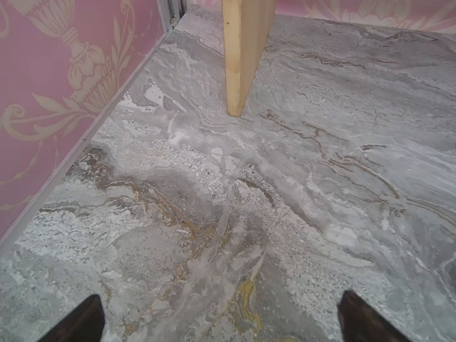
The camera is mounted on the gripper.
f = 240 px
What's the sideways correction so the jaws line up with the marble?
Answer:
Right by 13.9 centimeters
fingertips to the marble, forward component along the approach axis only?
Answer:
11.8 centimeters
